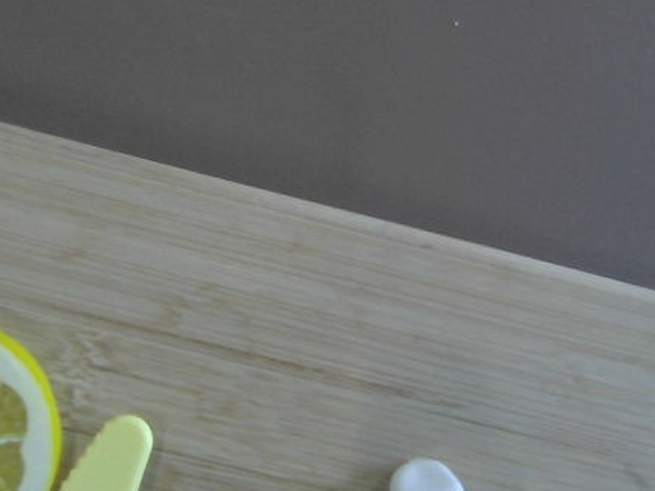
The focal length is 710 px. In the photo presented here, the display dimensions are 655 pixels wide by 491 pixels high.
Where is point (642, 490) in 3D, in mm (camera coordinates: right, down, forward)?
(76, 59, 169)

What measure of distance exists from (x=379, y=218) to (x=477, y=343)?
0.134 ft

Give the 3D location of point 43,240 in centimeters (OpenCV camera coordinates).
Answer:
(-6.4, -0.1, 16.7)

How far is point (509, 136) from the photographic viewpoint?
0.614 feet

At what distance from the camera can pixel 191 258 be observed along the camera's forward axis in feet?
0.551

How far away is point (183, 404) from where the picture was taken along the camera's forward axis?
0.166 metres

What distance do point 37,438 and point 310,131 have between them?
0.312ft

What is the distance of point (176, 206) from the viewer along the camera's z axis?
0.169 m

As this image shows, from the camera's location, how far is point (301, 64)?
18.7 cm

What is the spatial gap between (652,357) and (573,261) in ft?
0.102

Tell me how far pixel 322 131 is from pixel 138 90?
1.90 inches

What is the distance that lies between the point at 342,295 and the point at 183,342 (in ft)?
0.124

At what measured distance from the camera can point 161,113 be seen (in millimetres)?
185

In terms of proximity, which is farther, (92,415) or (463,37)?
(463,37)

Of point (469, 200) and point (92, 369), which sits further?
point (469, 200)

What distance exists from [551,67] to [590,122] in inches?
0.72

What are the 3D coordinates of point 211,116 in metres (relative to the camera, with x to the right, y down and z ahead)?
(-0.030, -0.033, 0.185)

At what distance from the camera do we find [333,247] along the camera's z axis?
0.557 feet

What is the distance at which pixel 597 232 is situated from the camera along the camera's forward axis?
7.32 inches

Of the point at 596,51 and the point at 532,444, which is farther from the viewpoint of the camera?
the point at 596,51

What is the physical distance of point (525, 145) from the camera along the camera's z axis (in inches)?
7.37
